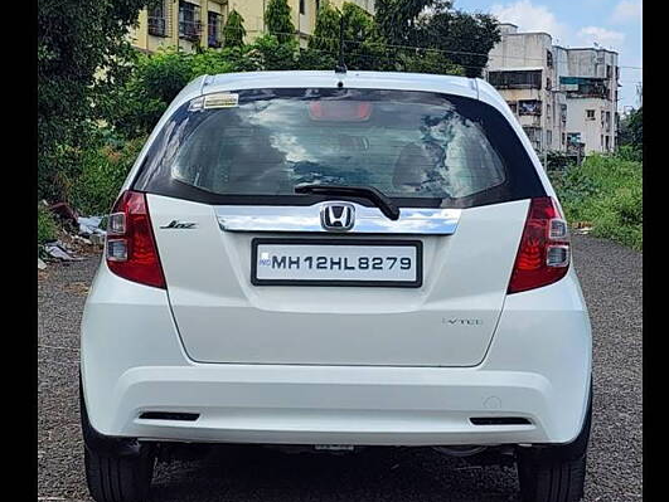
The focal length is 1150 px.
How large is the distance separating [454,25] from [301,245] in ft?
185

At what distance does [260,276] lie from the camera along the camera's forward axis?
3654mm

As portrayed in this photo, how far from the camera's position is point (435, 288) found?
3.65 m

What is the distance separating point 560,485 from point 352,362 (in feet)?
3.33

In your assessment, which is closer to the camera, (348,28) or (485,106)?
(485,106)

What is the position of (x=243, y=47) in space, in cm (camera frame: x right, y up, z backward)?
(-325, 732, -4118)

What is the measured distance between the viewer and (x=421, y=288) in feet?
12.0

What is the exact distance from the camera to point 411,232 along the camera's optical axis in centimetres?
366

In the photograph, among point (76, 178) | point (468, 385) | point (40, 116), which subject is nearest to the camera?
point (468, 385)

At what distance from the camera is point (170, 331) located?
12.1 ft

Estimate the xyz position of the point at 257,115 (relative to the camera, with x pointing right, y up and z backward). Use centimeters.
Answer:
(-26, 47, -395)

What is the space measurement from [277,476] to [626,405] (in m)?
2.66

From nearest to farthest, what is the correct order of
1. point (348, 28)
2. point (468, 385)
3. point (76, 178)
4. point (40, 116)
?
point (468, 385) < point (40, 116) < point (76, 178) < point (348, 28)

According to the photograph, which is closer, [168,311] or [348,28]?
[168,311]

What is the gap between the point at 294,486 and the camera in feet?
15.2

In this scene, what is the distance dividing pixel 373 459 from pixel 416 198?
1705 mm

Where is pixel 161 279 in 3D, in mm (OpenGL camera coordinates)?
(-556, -93, -3704)

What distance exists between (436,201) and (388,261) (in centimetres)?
26

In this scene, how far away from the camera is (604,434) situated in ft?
18.9

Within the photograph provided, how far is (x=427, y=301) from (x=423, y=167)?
0.46 metres

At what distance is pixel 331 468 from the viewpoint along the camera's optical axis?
4906mm

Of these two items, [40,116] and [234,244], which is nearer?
[234,244]

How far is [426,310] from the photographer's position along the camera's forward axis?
3636 millimetres
